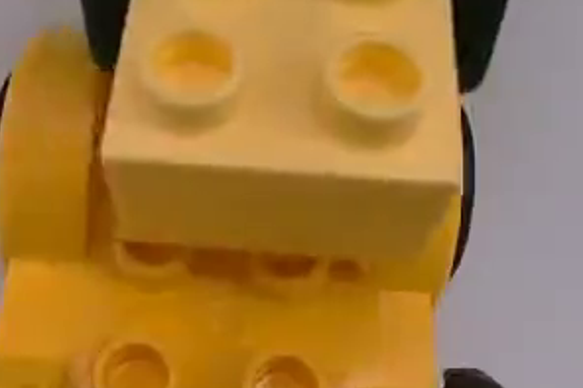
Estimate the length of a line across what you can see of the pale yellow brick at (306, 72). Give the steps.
Actual size ≈ 3.2 cm
Edge pixels: (120, 66), (456, 78)
Size in pixels = sqrt((456 - 120)^2 + (78 - 66)^2) = 336 px
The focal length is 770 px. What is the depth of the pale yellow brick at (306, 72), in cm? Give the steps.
Depth = focal length * actual size / size in pixels = 770 * 3.2 / 336 = 7.3 cm
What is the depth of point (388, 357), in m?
0.089
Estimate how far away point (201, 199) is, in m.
0.074
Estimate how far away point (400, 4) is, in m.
0.077
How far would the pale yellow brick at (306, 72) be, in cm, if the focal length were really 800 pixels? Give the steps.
Depth = focal length * actual size / size in pixels = 800 * 3.2 / 336 = 7.6 cm
